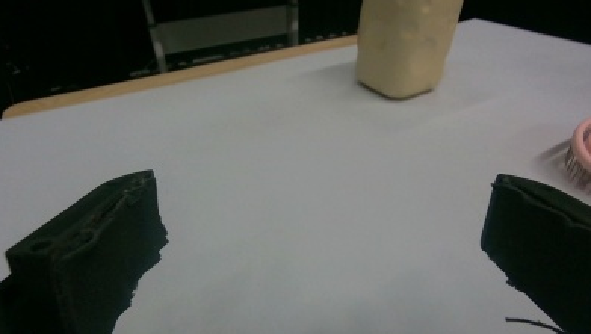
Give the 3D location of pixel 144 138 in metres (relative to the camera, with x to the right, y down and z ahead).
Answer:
(-0.146, -0.028, 0.314)

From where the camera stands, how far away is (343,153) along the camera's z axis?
11.52 inches

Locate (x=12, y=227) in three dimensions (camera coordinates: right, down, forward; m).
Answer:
(-0.197, 0.042, 0.223)

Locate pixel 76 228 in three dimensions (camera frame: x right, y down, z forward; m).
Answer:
(-0.041, 0.012, 0.060)

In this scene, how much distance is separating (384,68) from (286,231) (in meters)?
0.23

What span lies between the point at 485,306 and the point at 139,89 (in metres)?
0.44

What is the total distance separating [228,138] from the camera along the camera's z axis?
0.31 metres

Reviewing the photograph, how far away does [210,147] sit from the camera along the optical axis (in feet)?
0.99

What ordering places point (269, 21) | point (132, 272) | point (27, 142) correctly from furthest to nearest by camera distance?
point (269, 21), point (27, 142), point (132, 272)

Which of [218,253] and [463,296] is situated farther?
[218,253]

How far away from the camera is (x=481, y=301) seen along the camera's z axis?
180 millimetres

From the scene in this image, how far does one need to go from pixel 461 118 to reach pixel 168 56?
162.7 centimetres

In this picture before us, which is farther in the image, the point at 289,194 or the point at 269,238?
the point at 289,194

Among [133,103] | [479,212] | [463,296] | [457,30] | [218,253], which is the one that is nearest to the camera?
[463,296]

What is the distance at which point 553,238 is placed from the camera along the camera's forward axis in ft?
0.23

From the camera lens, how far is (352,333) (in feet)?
0.54

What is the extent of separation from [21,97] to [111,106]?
1316 millimetres

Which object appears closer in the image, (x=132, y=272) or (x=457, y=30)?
(x=132, y=272)

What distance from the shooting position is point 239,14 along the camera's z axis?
1.72 m

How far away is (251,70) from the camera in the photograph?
45.4cm

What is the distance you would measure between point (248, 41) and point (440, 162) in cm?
173.5

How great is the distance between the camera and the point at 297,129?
32.6 cm

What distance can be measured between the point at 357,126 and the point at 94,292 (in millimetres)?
295
